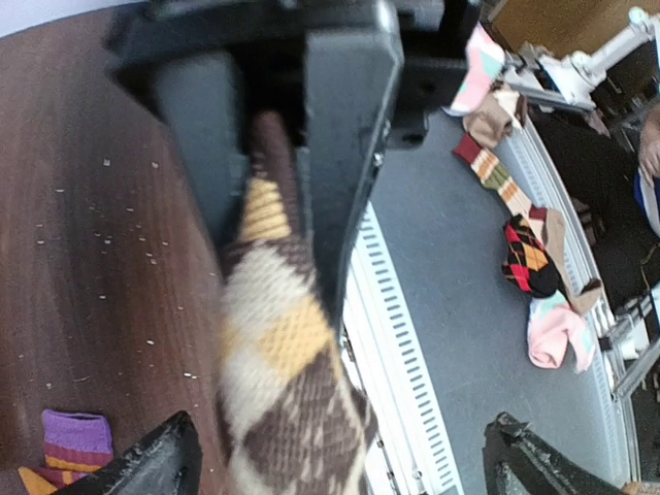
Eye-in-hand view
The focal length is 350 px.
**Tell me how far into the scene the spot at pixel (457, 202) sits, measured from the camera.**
47.9 cm, roughly.

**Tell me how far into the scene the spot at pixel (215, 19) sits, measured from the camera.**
6.2 cm, roughly.

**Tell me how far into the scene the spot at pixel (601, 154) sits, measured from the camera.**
74.9 cm, roughly.

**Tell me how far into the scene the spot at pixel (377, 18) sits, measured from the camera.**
6.1 cm, roughly.

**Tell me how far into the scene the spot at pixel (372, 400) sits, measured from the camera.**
36.0 cm, roughly.

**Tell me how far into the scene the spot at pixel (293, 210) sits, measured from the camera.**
6.6 cm, roughly.

